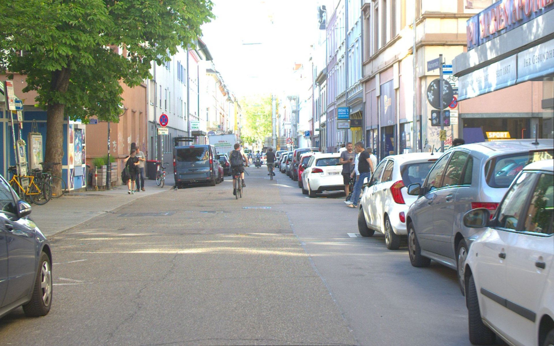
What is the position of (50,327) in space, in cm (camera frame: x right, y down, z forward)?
(-198, 139, 871)

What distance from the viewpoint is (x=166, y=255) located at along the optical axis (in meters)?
14.5

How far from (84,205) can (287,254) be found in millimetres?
14070

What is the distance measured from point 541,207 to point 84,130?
30806 millimetres

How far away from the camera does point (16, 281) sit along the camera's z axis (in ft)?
25.9

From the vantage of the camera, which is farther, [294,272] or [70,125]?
[70,125]

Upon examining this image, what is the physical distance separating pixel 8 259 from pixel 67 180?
25.2 meters

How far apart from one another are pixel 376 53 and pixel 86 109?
2115cm

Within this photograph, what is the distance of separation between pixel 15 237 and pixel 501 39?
11235 mm

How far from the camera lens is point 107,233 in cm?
1864

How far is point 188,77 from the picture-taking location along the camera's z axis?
7684 cm

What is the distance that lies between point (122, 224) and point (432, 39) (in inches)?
592

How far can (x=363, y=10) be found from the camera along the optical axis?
190 feet

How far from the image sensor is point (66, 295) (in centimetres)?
1066

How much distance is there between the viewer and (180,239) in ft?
56.2

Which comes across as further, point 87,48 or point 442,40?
point 442,40

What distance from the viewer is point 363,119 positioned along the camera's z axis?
5194 centimetres

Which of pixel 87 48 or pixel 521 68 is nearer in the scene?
pixel 521 68

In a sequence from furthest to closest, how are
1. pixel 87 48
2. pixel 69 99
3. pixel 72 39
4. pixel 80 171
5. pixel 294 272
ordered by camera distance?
pixel 80 171, pixel 69 99, pixel 87 48, pixel 72 39, pixel 294 272

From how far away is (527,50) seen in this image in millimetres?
15073

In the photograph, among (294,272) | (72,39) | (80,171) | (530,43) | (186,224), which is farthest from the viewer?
(80,171)

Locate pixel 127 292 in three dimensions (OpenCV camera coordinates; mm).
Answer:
(-1617, 1338, 10816)

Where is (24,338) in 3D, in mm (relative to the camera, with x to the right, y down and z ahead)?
(-2073, 1394, 8177)
